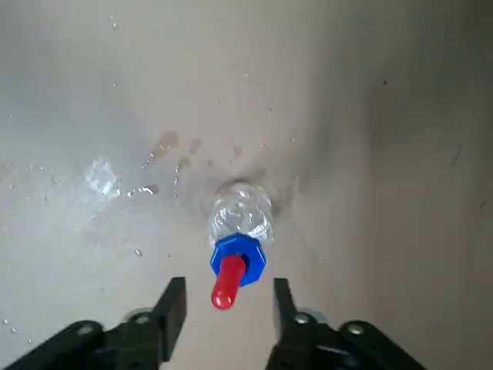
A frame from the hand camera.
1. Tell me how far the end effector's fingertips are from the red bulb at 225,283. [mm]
9 millimeters
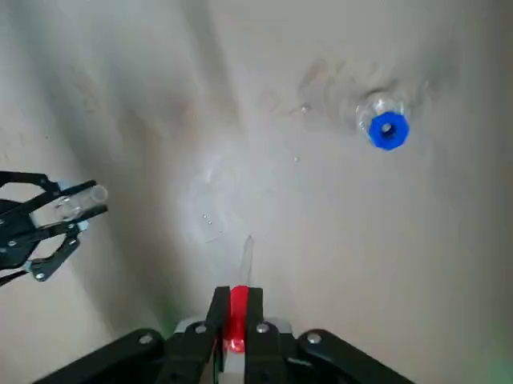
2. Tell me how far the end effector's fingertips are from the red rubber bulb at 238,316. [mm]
17 millimeters
